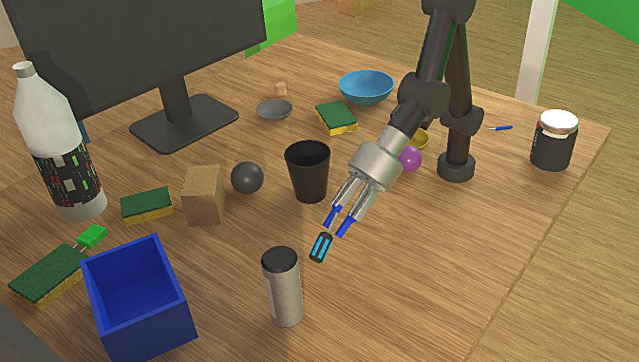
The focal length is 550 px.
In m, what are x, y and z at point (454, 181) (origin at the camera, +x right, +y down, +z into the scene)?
(0.273, 0.002, 1.103)

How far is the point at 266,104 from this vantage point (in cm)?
135.6

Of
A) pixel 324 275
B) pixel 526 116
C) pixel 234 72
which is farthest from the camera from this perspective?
pixel 234 72

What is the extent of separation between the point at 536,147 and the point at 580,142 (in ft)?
0.531

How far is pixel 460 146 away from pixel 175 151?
62.2 cm

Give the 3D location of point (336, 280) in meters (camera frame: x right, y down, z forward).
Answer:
(0.029, 0.168, 0.932)

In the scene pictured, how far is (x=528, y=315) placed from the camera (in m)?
1.933

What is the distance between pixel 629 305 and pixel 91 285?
1844 millimetres

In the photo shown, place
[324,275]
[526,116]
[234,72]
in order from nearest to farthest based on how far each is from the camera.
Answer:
[324,275]
[526,116]
[234,72]

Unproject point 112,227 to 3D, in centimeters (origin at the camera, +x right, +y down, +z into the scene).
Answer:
(-39.1, 8.8, 107.0)

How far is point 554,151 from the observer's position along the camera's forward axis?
3.538 ft

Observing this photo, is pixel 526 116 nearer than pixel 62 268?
No

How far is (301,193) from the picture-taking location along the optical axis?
107.0cm

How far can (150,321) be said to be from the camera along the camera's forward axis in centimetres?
79.6

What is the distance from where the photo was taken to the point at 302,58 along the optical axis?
157.8cm

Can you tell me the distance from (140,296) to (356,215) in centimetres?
39.2

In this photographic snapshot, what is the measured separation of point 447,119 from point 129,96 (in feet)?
2.206

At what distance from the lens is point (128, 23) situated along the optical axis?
112.9cm

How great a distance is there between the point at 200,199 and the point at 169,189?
0.536 feet

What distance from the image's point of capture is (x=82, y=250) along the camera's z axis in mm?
1012

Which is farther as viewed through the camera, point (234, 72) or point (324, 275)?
point (234, 72)

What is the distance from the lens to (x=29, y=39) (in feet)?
3.327
